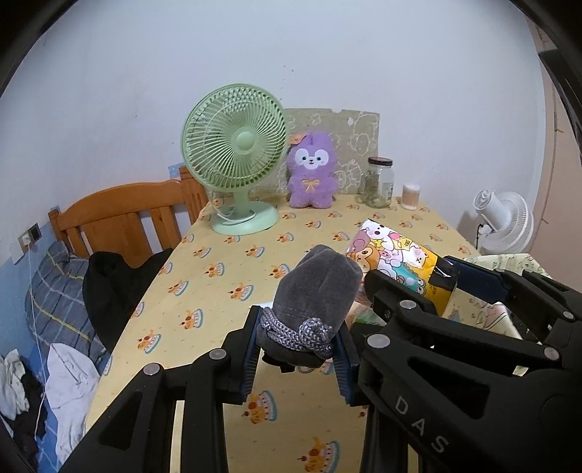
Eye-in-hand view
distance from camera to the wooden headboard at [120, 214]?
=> Around 0.661 meters.
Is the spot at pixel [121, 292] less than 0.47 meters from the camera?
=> No.
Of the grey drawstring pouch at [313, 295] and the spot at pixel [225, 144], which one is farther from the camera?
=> The spot at pixel [225, 144].
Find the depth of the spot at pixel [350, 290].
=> Around 0.087 meters.
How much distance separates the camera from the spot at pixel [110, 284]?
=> Around 0.563 meters.
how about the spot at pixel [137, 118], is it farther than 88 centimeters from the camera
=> No.
